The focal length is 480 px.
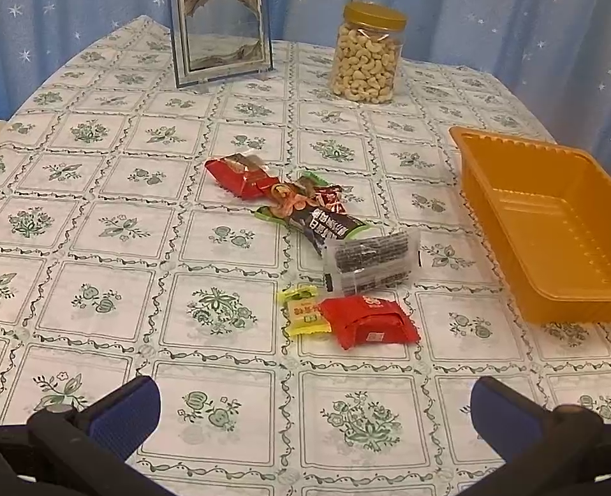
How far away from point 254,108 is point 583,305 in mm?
467

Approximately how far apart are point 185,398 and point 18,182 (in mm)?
324

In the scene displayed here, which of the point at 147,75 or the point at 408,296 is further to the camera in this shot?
the point at 147,75

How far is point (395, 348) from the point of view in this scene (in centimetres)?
35.1

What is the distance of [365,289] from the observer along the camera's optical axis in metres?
0.381

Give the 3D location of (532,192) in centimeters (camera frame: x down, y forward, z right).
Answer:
(-7.3, 55.5, 28.8)

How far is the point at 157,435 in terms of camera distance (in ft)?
0.893

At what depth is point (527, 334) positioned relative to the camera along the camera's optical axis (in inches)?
14.74

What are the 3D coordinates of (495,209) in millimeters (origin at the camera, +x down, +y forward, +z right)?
(-35, 401, 169)

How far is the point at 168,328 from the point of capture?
1.108 ft

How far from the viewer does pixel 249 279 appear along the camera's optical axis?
0.386 m

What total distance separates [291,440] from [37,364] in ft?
0.612

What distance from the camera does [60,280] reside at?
355 millimetres

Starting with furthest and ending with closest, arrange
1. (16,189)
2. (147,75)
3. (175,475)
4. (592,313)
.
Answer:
(147,75) > (16,189) > (592,313) > (175,475)

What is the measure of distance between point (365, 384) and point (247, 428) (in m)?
0.089

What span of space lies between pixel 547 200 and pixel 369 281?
0.322m

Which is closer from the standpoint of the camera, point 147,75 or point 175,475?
point 175,475

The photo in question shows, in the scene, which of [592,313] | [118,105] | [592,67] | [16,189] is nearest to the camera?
[592,313]

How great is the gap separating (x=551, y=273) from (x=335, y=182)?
0.822ft

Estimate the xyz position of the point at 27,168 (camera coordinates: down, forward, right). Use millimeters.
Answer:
(-91, 466, -313)

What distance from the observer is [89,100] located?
59.5cm

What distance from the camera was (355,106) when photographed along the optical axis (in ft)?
2.207

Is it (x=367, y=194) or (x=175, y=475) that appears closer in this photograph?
(x=175, y=475)
